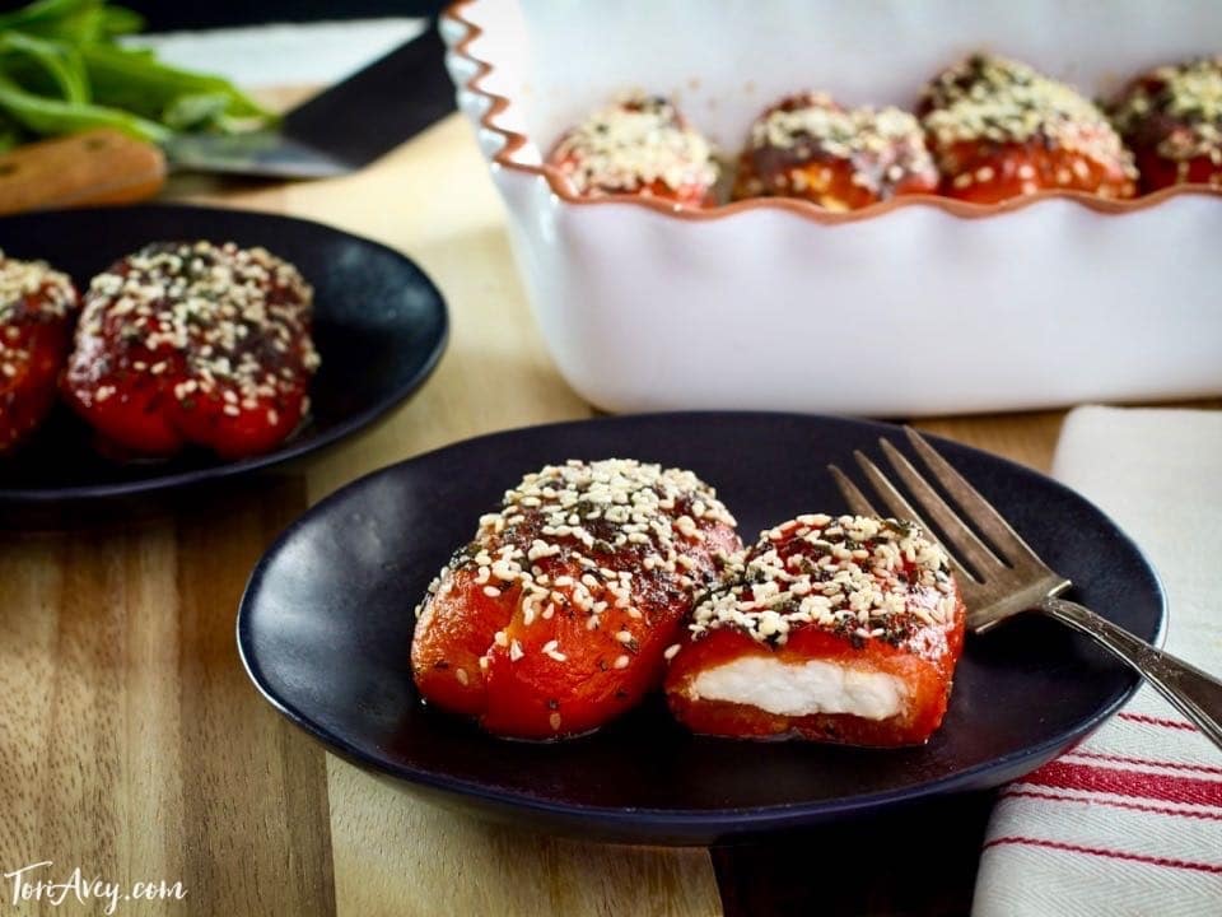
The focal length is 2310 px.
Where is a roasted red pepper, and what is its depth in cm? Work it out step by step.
Position in the image: (569, 597)
Edges: (437, 704), (707, 488)
Apparent size = sqrt((707 - 437)^2 + (704 - 488)^2) = 346 px
True size: about 7.8 cm
Depth = focal length * true size / apparent size = 2310 * 7.8 / 346 = 52.1 cm
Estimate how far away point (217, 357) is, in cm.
64.8
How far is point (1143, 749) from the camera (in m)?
0.527
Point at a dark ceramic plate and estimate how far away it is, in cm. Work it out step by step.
Position in the image: (652, 758)
Edges: (238, 631), (1155, 637)
Apparent size = sqrt((1155 - 238)^2 + (637 - 631)^2) = 917 px
True size: about 21.1 cm
Depth = focal length * true size / apparent size = 2310 * 21.1 / 917 = 53.2 cm
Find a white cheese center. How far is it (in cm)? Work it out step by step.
Position in the image: (801, 689)
Edges: (694, 682), (905, 697)
Apparent size = sqrt((905 - 694)^2 + (697 - 682)^2) = 212 px
True size: about 4.6 cm
Depth = focal length * true size / apparent size = 2310 * 4.6 / 212 = 50.1 cm
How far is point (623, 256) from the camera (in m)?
0.641
